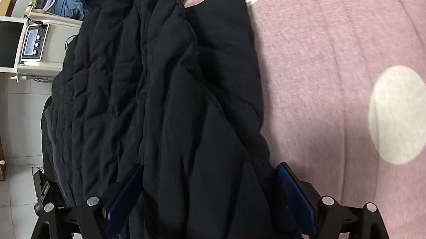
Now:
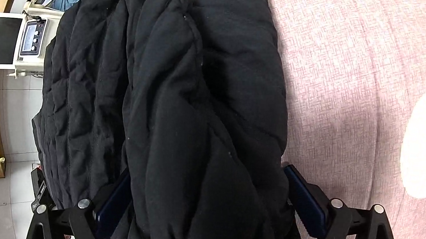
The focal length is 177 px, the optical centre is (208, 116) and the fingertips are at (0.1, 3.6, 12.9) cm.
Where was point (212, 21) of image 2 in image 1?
[205, 24]
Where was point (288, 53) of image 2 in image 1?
[264, 48]
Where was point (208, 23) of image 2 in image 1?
[202, 26]
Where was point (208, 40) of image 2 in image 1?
[202, 39]
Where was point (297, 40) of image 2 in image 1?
[270, 37]
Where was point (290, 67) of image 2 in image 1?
[265, 58]
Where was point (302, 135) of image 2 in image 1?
[278, 110]
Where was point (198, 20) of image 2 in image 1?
[194, 24]
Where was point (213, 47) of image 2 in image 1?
[205, 44]
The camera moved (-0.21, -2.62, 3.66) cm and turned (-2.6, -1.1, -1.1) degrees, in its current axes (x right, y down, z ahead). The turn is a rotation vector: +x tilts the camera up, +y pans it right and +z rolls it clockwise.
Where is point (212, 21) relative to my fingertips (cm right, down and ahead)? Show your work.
Match in image 1: (205, 24)
Lens distortion: too large to triangulate
Estimated depth ≈ 11.2 cm
Right of the camera ≈ 0.3 cm
Down from the camera ≈ -6.8 cm
Offset = (right, down, depth) - fingertips = (0.3, -6.8, 11.2) - (0.1, 3.6, 12.9) = (0.2, -10.4, -1.7) cm
Between the fingers? no
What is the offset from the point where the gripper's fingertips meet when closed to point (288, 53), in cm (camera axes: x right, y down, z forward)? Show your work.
Match in image 1: (264, 48)
Lens distortion: too large to triangulate
Estimated depth ≈ 12.5 cm
Right of the camera ≈ 6.4 cm
Down from the camera ≈ -5.0 cm
Offset = (right, down, depth) - fingertips = (6.4, -5.0, 12.5) - (0.1, 3.6, 12.9) = (6.3, -8.6, -0.4) cm
Between the fingers? no
